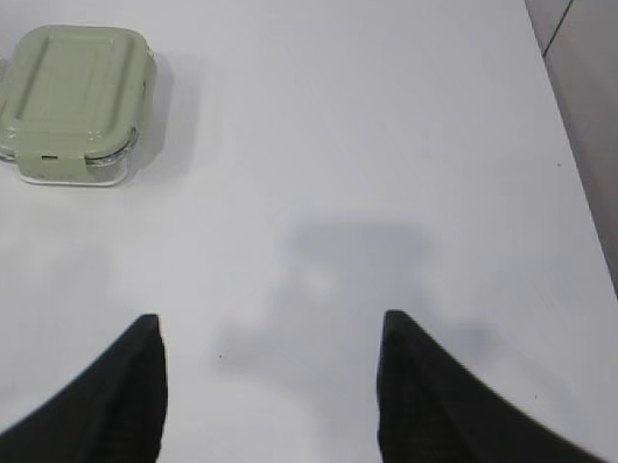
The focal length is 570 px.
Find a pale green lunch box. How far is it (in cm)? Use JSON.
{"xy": [69, 112], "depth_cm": 39.3}
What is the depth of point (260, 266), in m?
0.403
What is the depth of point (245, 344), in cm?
37.0
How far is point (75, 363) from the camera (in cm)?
35.7
